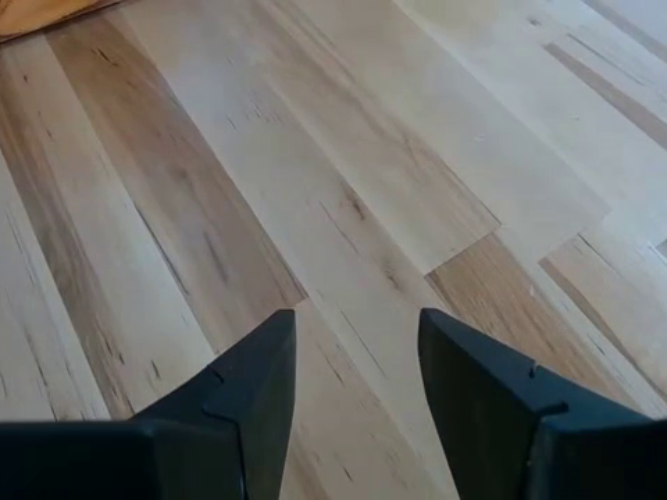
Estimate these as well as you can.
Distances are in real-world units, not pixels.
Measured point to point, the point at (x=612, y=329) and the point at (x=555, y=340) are 24 millimeters apart.
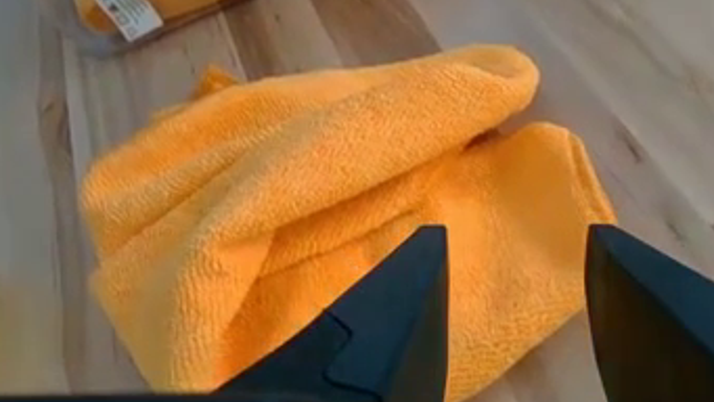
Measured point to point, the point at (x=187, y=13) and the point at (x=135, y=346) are 203 millimeters apart.
